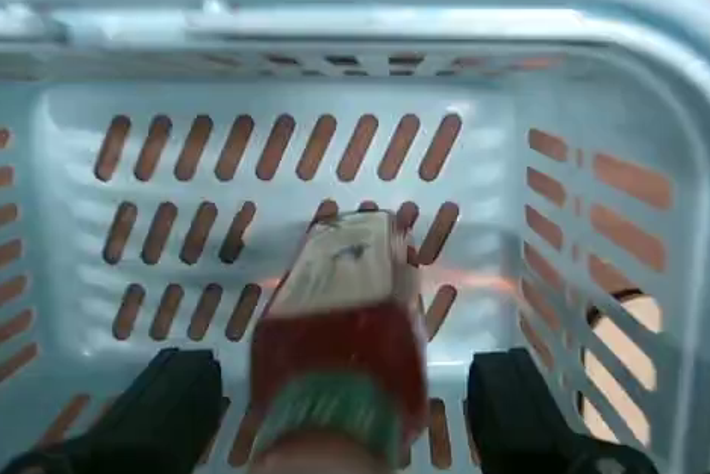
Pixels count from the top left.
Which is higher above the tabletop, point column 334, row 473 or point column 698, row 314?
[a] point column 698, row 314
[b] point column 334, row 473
[b] point column 334, row 473
